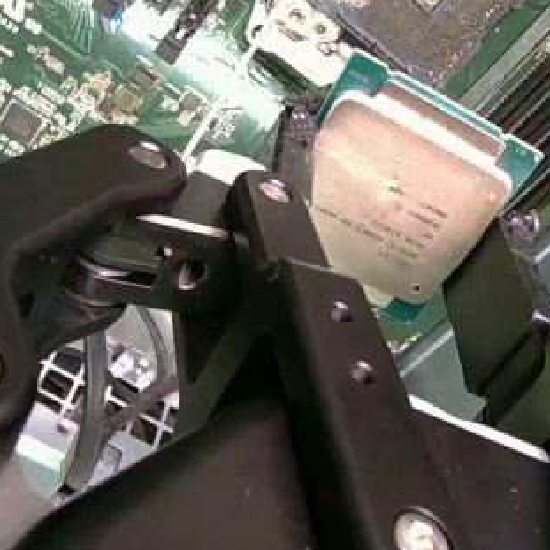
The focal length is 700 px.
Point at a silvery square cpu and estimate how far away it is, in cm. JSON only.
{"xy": [409, 206], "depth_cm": 15.0}
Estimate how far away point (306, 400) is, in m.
0.075
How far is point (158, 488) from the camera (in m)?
0.064
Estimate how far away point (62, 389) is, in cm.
26.8
